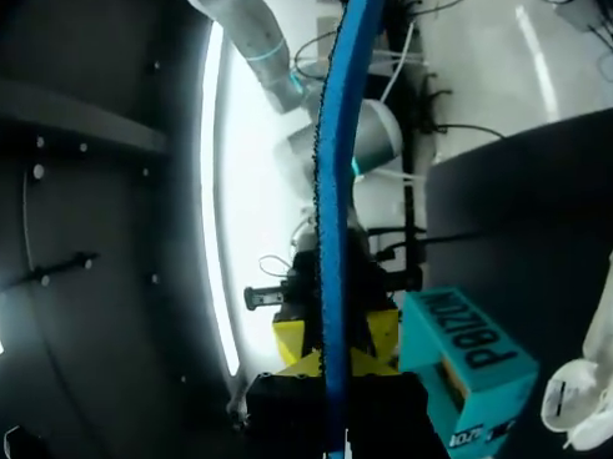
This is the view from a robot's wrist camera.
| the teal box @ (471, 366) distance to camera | 0.33m. |
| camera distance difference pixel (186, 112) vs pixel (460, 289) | 2.20m. |
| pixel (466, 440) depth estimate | 0.29m. |
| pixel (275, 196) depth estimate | 3.15m. |
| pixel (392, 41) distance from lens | 2.76m. |
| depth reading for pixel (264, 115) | 3.08m. |
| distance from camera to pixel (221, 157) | 3.21m. |
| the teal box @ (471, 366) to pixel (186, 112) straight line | 3.49m. |
